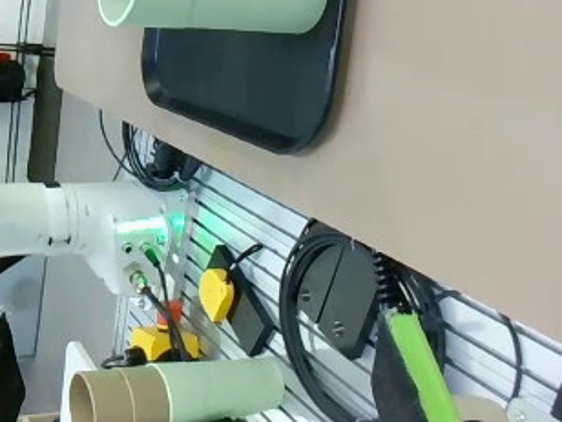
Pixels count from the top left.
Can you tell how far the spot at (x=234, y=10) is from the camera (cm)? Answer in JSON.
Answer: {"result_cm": 44.7}
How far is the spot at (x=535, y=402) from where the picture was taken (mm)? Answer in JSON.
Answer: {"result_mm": 505}
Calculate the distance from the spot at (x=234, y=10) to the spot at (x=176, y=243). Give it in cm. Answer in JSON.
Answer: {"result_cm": 58.2}
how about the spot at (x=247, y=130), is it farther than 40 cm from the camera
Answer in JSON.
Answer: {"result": true}
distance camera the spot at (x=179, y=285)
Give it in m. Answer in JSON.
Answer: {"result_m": 0.979}
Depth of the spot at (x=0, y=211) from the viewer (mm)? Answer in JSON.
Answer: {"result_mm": 859}
